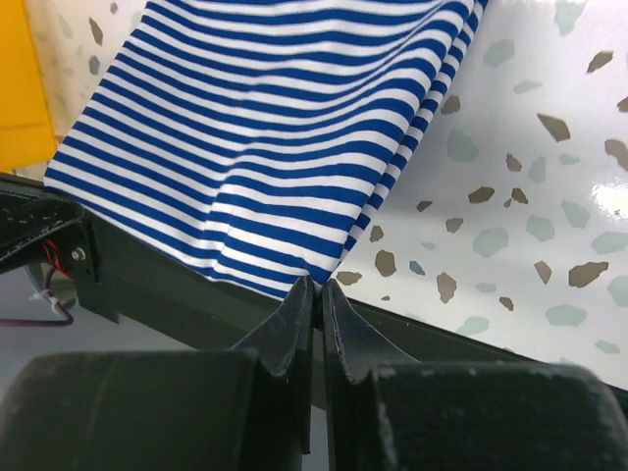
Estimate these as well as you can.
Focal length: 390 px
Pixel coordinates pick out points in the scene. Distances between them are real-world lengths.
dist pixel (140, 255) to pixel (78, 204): 16.4 centimetres
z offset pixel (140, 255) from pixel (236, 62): 15.1 centimetres
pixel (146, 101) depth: 21.8 centimetres
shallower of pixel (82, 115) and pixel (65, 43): Pixel (82, 115)
